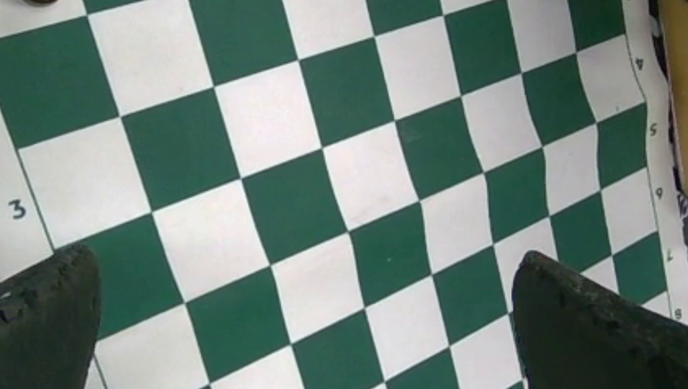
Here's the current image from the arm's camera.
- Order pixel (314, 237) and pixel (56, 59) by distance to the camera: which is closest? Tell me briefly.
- Looks like pixel (56, 59).
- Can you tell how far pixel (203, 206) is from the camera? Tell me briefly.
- 26.9 cm from the camera.
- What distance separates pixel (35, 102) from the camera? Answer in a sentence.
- The camera is 23.6 cm from pixel (35, 102).
